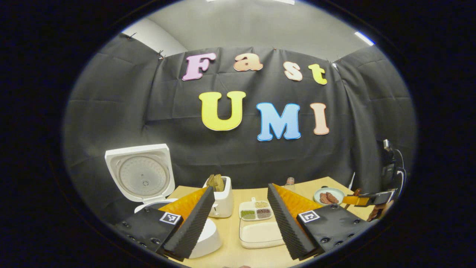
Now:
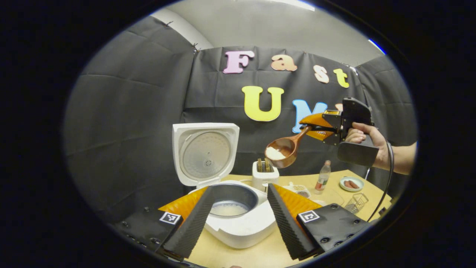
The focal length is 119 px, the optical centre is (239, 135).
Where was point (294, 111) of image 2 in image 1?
[259, 116]
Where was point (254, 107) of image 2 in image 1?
[213, 115]
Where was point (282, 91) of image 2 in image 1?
[243, 94]
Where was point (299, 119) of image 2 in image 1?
[264, 125]
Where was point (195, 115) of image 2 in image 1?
[156, 127]
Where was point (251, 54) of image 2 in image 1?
[213, 57]
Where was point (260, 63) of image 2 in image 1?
[221, 65]
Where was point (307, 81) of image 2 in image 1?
[275, 80]
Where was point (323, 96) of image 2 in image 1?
[295, 97]
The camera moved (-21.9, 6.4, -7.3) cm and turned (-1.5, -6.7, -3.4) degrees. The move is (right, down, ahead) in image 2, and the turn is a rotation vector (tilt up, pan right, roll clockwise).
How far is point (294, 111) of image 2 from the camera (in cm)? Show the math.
Same point in image 1: (259, 116)
Lens distortion: too large to triangulate
Depth by eye ≈ 93.1 cm
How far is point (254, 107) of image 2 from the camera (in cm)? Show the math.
Same point in image 1: (213, 115)
Lens distortion: too large to triangulate
Depth by eye ≈ 96.3 cm
